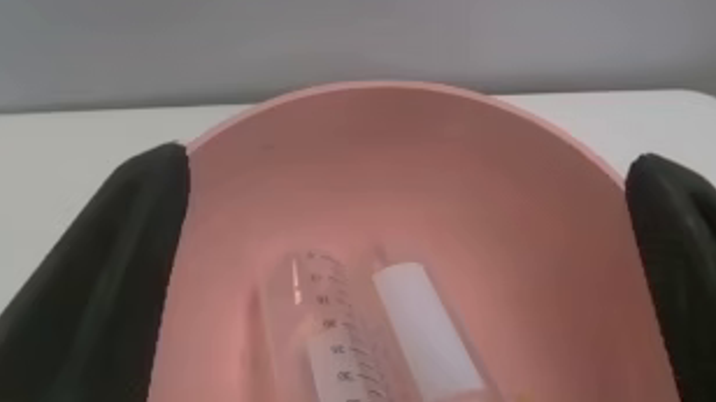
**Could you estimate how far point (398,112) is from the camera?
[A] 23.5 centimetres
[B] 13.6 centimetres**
[A]

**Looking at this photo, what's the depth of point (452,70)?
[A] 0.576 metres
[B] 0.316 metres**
[B]

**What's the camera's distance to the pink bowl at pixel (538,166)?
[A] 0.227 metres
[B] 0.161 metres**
[A]

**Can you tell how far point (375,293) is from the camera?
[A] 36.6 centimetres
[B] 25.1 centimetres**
[B]

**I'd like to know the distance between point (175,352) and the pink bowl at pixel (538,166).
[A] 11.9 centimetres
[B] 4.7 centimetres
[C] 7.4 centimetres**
[A]

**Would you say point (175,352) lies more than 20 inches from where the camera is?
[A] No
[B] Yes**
[A]

